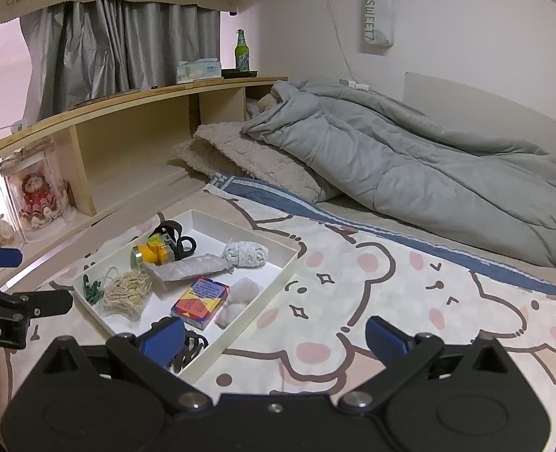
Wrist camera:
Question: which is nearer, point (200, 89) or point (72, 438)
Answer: point (72, 438)

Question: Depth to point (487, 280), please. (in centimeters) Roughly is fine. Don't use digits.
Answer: forty-four centimetres

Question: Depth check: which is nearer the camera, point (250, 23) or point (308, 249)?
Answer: point (308, 249)

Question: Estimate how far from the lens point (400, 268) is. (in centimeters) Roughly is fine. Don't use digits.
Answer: forty-nine centimetres

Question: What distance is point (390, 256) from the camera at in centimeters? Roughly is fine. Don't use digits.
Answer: fifty-two centimetres

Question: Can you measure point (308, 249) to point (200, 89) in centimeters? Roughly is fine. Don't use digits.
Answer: sixty-five centimetres

